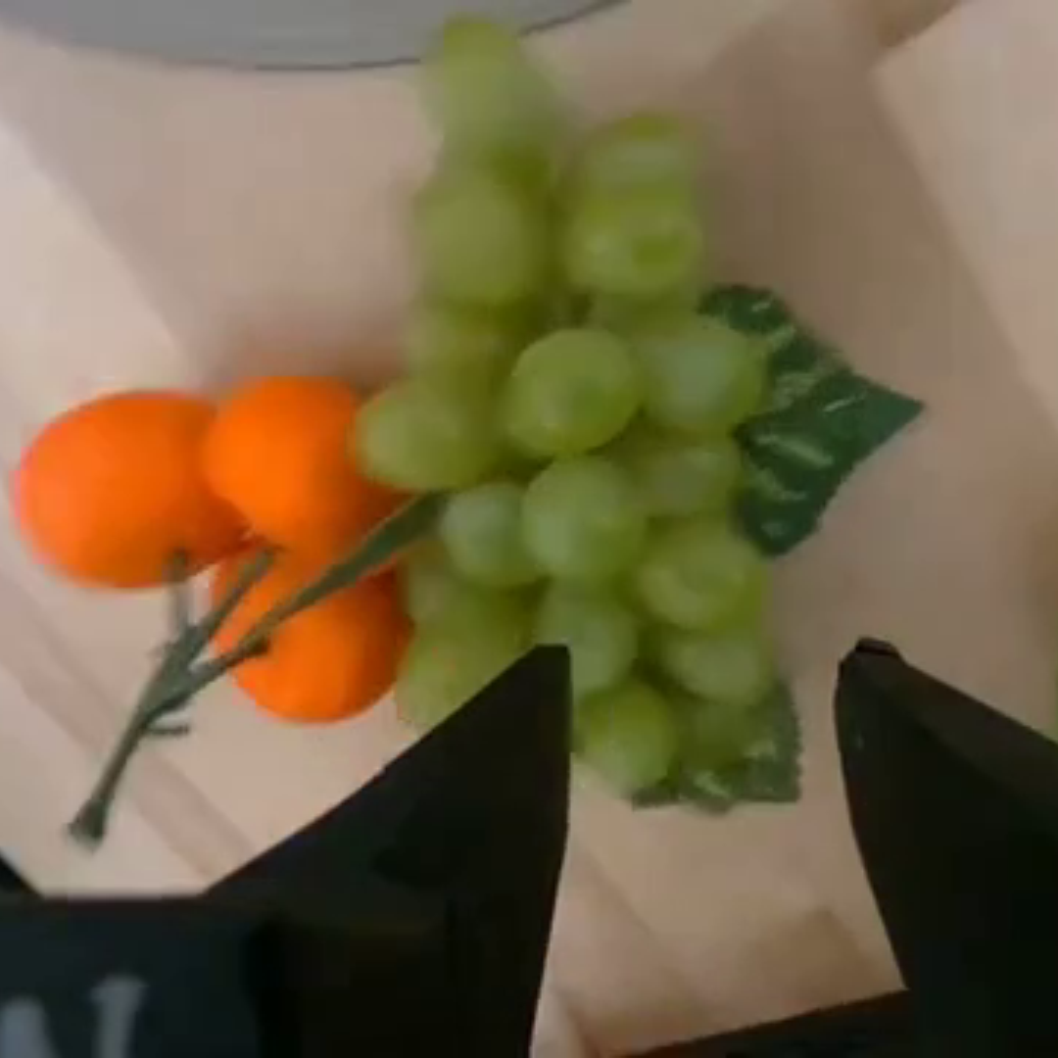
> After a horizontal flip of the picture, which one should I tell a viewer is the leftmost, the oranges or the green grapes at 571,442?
the green grapes
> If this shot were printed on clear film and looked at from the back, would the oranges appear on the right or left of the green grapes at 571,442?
right
